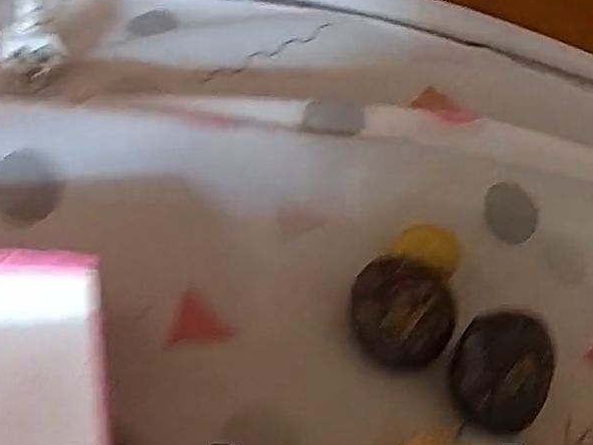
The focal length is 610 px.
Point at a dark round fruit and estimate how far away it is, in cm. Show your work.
Pixel: (499, 370)
Edge pixels: (484, 429), (517, 312)
Span in pixels = √((517 - 484)² + (429 - 312)²) = 122 px
Physical span ≈ 4.5 cm
Distance = focal length · physical span / span in pixels = 610 · 4.5 / 122 = 22.5 cm
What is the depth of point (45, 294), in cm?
18.3
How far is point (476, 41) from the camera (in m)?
0.36
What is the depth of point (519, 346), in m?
0.22
